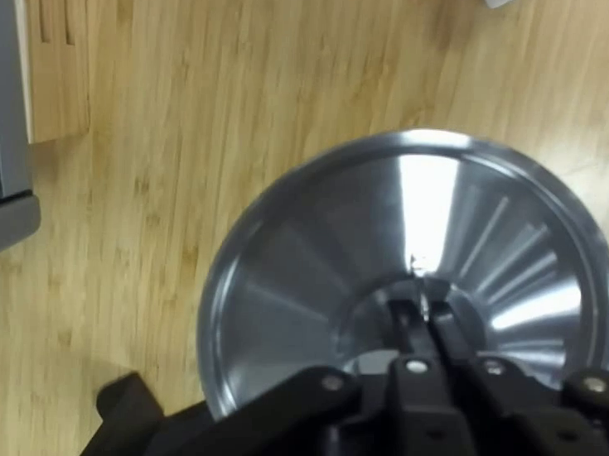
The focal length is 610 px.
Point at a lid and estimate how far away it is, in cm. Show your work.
Position in the image: (423, 204)
Edges: (206, 283), (607, 247)
Size in the image = sqrt((607 - 206)^2 + (283 - 247)^2) = 403 px
Actual size: about 10.9 cm
Distance from the camera = focal length * actual size / size in the image = 610 * 10.9 / 403 = 16.5 cm
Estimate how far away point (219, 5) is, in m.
0.305
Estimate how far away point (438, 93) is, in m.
0.309
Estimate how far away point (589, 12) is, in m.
0.292
